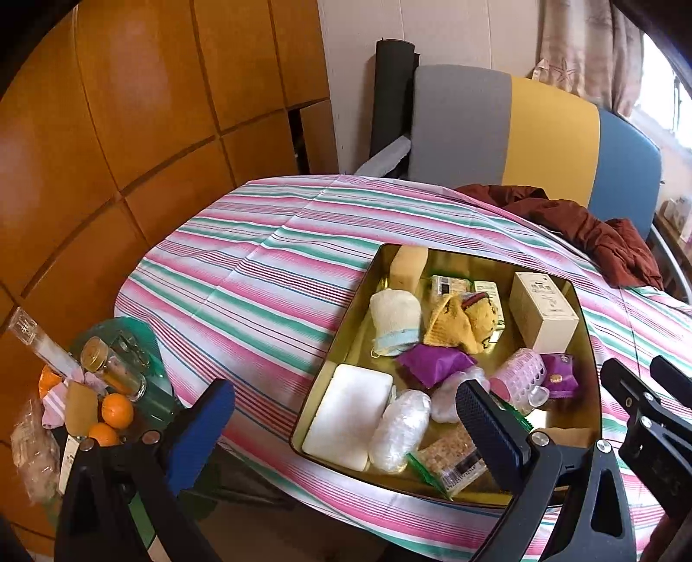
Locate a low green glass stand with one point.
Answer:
[142,346]

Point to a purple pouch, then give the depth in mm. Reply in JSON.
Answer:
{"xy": [433, 361], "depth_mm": 229}

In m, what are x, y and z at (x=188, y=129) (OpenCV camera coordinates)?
(-0.456, -0.508, 0.556)

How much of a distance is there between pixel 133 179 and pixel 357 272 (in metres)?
0.632

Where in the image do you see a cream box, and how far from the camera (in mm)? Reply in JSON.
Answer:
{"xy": [543, 311], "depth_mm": 213}

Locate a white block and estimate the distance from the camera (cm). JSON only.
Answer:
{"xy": [348, 415], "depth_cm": 22.2}

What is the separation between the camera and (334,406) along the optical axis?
0.229 m

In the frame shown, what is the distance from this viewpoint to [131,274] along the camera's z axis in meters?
0.471

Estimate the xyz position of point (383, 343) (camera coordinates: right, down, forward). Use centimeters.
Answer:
(3.9, 4.2, 26.3)

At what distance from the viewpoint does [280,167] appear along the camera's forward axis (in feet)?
3.261

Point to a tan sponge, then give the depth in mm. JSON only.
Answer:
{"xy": [409, 266], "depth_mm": 299}

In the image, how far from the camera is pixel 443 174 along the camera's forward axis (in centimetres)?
90.2

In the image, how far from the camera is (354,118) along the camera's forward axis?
1.166 metres

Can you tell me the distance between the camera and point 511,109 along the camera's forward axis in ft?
2.006

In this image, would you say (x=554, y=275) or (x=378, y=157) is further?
(x=378, y=157)

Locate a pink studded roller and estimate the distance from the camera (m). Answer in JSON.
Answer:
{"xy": [521, 374], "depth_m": 0.205}

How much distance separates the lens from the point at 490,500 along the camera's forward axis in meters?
0.160

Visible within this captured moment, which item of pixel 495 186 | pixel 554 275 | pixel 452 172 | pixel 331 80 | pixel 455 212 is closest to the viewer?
pixel 554 275

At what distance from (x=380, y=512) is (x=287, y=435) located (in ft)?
0.382

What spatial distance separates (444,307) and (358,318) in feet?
0.320

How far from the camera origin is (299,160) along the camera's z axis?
1.101 m

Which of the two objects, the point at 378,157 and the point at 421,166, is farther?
the point at 421,166

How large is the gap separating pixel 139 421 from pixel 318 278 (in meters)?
0.332
